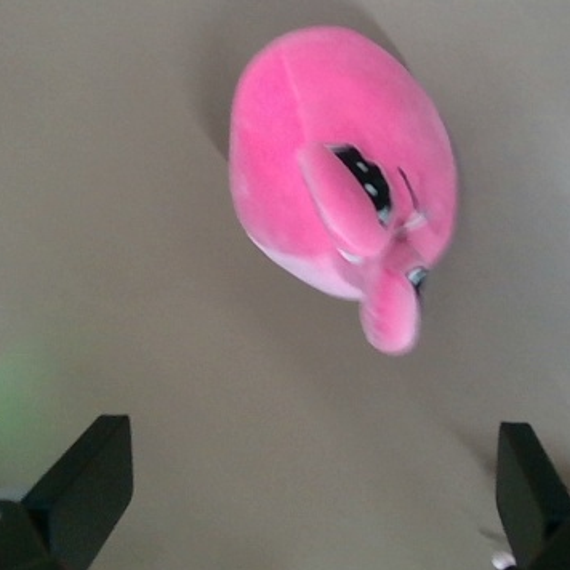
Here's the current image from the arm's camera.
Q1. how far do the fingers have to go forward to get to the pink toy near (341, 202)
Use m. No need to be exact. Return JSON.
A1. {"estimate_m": 0.14}

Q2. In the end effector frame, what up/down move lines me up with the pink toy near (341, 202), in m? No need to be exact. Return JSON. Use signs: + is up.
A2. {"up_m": 0.06}

